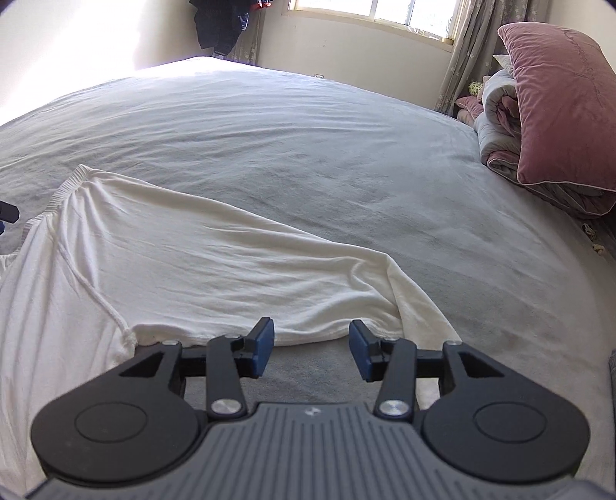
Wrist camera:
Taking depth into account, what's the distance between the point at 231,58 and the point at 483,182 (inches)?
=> Roughly 90.1 inches.
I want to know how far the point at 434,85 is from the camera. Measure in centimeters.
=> The point at 434,85 sits about 178.5 centimeters away.
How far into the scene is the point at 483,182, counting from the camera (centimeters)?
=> The depth is 52.8 centimeters.
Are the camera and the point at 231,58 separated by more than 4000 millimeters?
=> no
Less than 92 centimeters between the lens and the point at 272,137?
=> yes
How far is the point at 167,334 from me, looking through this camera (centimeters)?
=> The point at 167,334 sits about 17.9 centimeters away.
